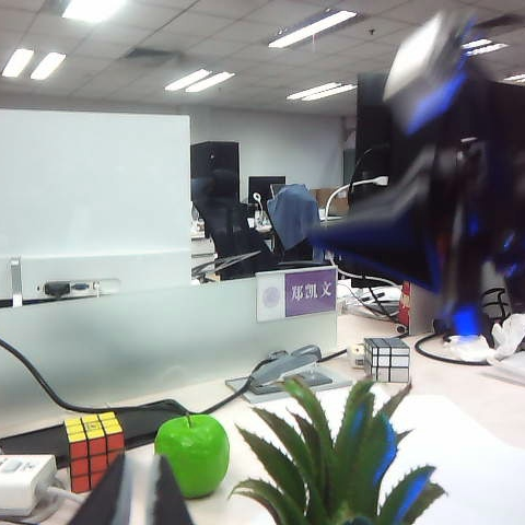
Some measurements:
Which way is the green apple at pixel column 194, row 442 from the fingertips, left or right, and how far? right 0.011 m
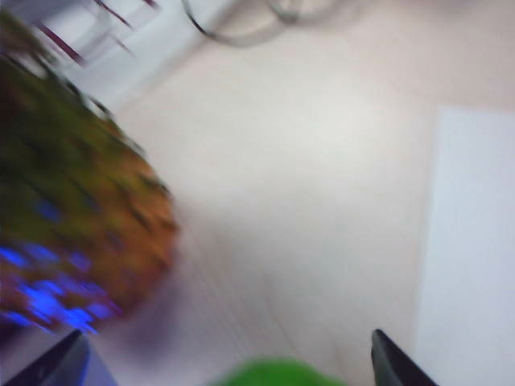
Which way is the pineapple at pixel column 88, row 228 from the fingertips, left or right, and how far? left 0.063 m
